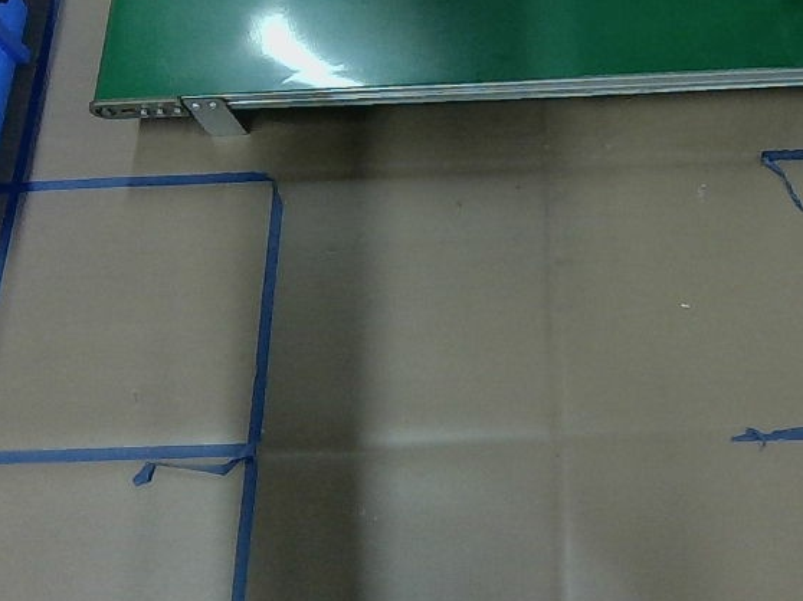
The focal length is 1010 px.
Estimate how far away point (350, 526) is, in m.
0.771
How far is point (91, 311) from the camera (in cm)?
85.5
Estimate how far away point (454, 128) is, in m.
0.907
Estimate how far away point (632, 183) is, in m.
0.872
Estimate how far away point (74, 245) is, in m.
0.875
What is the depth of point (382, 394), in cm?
80.7
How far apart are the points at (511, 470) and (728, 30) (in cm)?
40.4
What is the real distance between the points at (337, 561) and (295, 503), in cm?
5.4
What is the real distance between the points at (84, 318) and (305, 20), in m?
0.315
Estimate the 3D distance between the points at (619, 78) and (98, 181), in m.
0.475
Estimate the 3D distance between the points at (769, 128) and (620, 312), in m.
0.217
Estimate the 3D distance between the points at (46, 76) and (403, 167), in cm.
35.9
